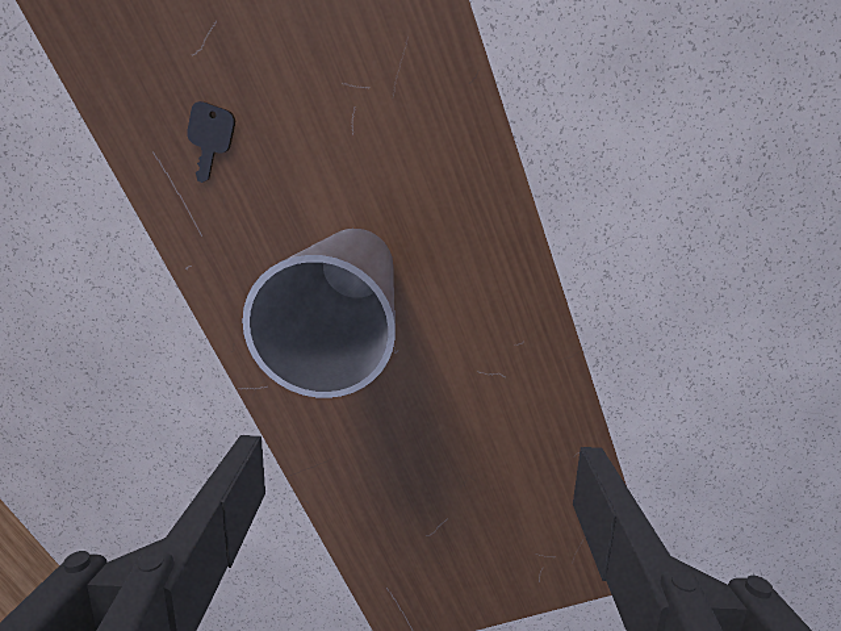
Right or left: which way to slide the gripper toward the key at 209,134? -> Hmm, left.
gripper has to go left to reach the cup at 325,316? Write 1 for yes and 0 for no. -> 1
L/R offset to the spot at pixel 722,377 from the tips? Give it in inches. -> Close to 7.7 inches to the right.
fingers to the spot at pixel 260,45 how far
Give it in inches. -> The fingertips are 9.9 inches from the spot at pixel 260,45.
please estimate depth for the cup at 325,316
Give it in inches. -> 12.1 inches or so.
Approach-axis distance from fingertips to the key at 209,134, please. Give it in inches. -> Estimated 7.2 inches.
Fingertips: closer than 7.5 inches to the spot at pixel 724,494? Write 1 for yes and 0 for no. -> 0
Measured only along the gripper's pointing direction, how far away from the fingertips is the spot at pixel 722,377? Give it in inches. -> 7.3 inches from the fingertips.
